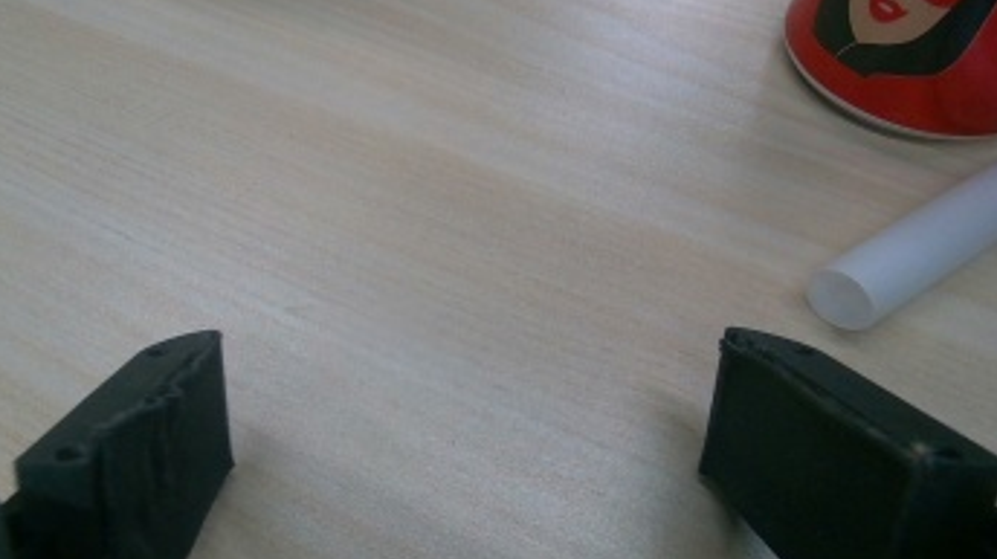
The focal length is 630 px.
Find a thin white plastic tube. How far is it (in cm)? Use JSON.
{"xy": [925, 247], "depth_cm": 11.0}
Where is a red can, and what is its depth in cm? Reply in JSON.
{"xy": [905, 33], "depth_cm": 11.8}
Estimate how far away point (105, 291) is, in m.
0.122
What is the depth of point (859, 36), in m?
0.125
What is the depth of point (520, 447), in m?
0.105
